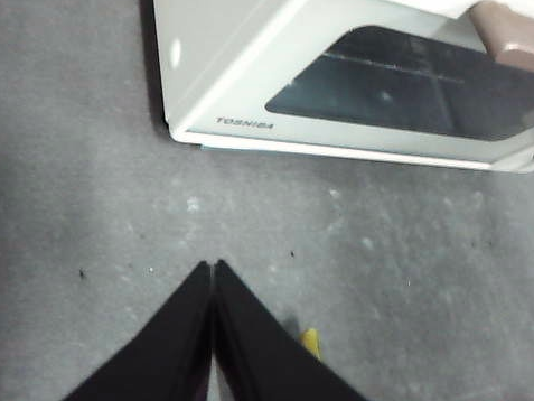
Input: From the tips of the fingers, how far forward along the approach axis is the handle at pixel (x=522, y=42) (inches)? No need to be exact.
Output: 4 inches
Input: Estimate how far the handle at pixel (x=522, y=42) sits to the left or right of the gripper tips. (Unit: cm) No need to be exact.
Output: right by 13 centimeters
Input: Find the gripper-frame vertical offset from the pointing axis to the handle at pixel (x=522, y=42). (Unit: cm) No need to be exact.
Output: up by 4 centimeters
